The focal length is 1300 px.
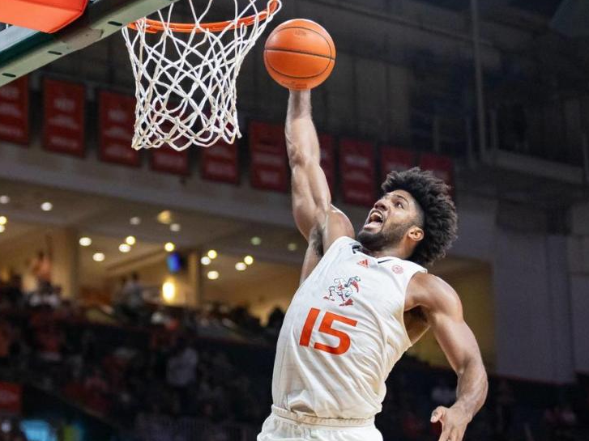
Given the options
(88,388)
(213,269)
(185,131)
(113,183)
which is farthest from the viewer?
(213,269)

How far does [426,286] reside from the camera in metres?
4.92

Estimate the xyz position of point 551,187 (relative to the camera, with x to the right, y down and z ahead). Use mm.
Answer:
(5040, -652, 25415)

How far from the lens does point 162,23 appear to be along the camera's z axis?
596 cm

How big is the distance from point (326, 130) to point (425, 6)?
3530 mm

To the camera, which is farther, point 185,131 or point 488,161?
point 488,161

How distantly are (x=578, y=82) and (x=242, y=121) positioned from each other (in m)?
6.71

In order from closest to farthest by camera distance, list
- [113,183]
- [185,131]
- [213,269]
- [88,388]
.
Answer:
[185,131]
[88,388]
[113,183]
[213,269]

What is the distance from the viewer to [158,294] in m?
26.1

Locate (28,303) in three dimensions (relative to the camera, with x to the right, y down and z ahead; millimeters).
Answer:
(-4266, 1340, 20796)

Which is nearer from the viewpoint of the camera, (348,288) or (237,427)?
(348,288)

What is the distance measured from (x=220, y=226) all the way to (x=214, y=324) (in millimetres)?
2047

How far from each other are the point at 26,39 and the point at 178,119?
123 cm

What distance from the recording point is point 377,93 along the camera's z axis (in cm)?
2456

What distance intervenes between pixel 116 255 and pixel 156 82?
2135 cm

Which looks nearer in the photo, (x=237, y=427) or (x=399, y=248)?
(x=399, y=248)

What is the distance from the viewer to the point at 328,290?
16.2 feet

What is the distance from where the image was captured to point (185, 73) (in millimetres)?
6005

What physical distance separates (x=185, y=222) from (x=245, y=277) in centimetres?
425

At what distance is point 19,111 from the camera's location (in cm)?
2017

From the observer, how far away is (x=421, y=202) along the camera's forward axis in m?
5.18

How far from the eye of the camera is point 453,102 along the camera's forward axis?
2453 centimetres

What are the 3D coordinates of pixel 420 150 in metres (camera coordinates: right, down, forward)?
(2.35, -1.31, 24.14)
